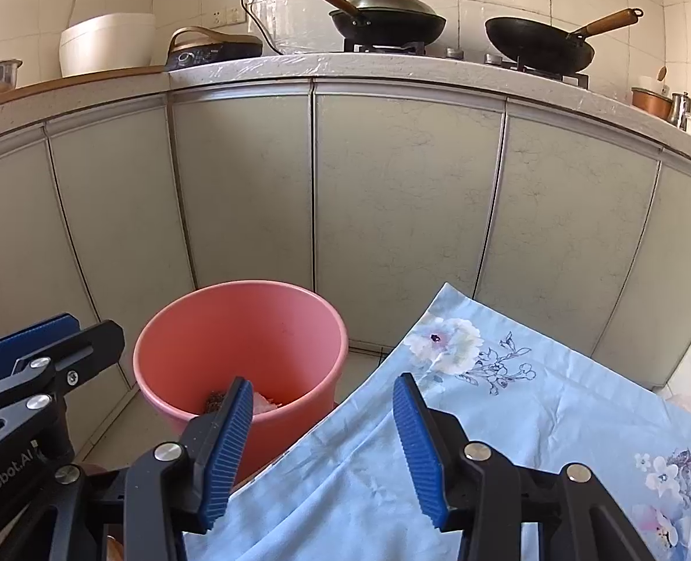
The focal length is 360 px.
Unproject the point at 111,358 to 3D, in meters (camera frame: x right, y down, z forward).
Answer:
(-0.094, 0.031, 0.120)

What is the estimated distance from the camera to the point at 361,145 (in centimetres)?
70.9

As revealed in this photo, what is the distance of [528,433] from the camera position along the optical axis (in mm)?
264

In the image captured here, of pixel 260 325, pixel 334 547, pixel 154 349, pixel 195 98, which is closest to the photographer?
pixel 334 547

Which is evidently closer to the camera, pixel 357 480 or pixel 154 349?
pixel 357 480

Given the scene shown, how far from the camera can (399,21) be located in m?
0.718

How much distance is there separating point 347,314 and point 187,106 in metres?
0.675

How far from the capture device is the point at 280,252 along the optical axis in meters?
0.892

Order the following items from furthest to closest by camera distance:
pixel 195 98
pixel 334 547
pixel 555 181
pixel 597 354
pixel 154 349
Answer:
pixel 597 354 → pixel 195 98 → pixel 555 181 → pixel 154 349 → pixel 334 547

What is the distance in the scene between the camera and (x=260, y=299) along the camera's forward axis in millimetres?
445

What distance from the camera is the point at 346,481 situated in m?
0.230

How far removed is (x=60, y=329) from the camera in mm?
125

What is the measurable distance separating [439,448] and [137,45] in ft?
3.836

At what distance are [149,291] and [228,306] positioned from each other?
0.510 meters

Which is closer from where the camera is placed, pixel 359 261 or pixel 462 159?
pixel 462 159

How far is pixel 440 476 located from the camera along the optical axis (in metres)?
0.071

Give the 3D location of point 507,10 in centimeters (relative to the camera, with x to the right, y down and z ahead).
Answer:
(56.5, -91.3, 86.4)

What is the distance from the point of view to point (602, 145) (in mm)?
564

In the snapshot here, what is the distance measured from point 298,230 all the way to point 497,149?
1.601ft

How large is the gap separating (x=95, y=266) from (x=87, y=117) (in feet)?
1.031

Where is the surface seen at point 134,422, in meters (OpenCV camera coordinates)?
(-0.528, 0.359, 0.739)

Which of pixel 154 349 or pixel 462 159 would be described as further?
pixel 462 159

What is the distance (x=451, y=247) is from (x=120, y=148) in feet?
2.500
